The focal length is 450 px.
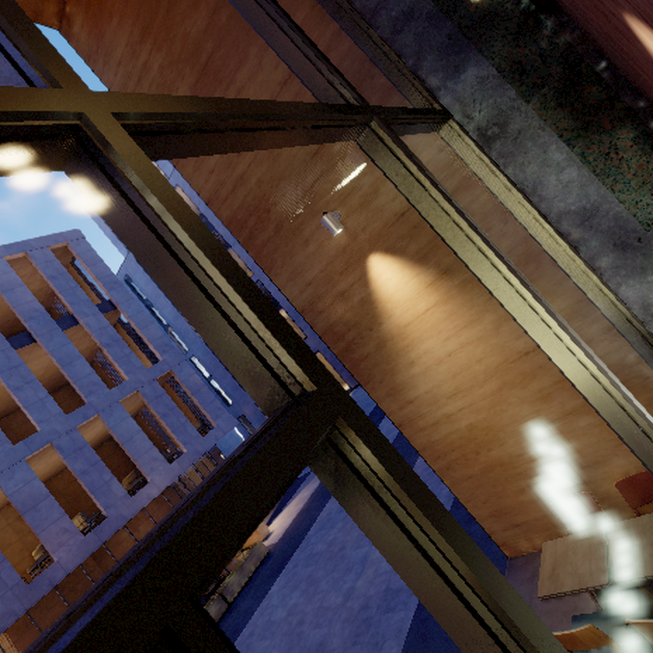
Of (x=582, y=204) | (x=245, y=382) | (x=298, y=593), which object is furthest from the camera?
(x=298, y=593)

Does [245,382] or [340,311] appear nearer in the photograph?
[245,382]

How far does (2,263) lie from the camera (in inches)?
725

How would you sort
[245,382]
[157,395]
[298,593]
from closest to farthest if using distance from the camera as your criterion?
[245,382] → [298,593] → [157,395]

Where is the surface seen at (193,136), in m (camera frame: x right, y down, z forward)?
(-0.46, -0.65, 1.51)

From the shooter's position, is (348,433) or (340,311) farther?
(340,311)

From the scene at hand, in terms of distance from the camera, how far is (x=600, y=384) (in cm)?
273

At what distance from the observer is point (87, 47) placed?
19.9 ft

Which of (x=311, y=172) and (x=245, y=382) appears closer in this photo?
(x=245, y=382)

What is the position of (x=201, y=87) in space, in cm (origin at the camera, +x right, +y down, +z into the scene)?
(-158, -301, 550)

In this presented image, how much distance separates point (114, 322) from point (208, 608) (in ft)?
48.4

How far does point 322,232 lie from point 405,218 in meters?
1.06

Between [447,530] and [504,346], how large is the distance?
4243 millimetres

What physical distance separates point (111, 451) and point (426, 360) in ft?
80.2

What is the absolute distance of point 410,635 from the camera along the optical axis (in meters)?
6.78

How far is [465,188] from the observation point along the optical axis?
4579 millimetres

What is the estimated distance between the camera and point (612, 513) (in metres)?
5.17

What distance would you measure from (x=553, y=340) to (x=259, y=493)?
7.91ft

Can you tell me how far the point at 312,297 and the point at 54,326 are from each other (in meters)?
16.8

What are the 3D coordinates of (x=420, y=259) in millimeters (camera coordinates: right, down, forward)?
(1039, -759, 5065)

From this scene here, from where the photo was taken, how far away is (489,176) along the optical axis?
4.38 metres

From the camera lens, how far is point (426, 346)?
17.9 feet

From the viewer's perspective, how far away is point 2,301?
21.2 m
